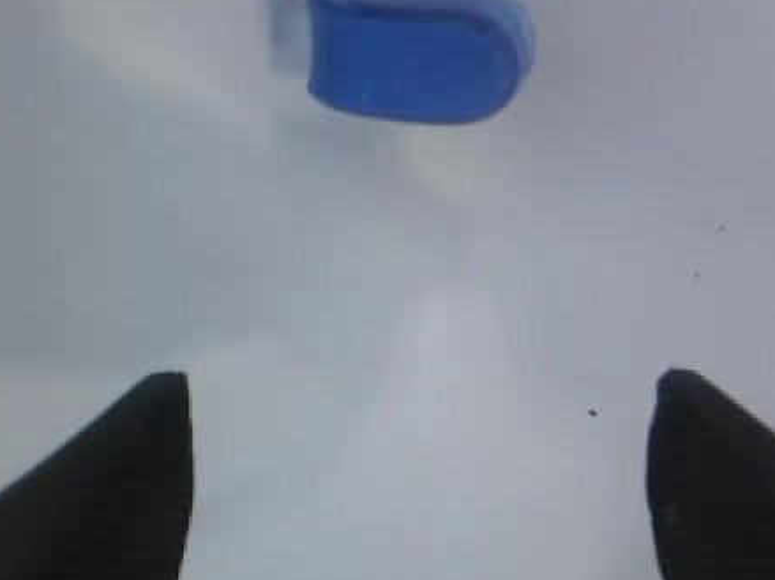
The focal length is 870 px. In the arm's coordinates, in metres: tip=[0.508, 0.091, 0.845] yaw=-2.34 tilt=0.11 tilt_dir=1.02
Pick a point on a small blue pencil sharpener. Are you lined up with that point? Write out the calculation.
Small blue pencil sharpener: pixel (410, 48)
Spot straight below the gripper: (453, 228)
Gap right in the image ≈ -0.006 m
Gap up in the image ≈ 0.046 m
Image right, in the arm's axes = (cos(yaw), sin(yaw)) = (cos(-2.34), sin(-2.34)) = (-0.696, -0.718)
Image up, in the arm's axes = (-sin(yaw), cos(yaw)) = (0.718, -0.696)
Move = gap right × image right + gap up × image up = -0.006 × (-0.696, -0.718) + 0.046 × (0.718, -0.696) = (0.037, -0.028) m
Target = tip + move = (0.508, 0.091) + (0.037, -0.028) = (0.545, 0.063) m
Distance to move = √(0.037² + (-0.028)²) = 0.046 m
Lined up (within 0.02 m)? 0.046 ≥ 0.02, so no
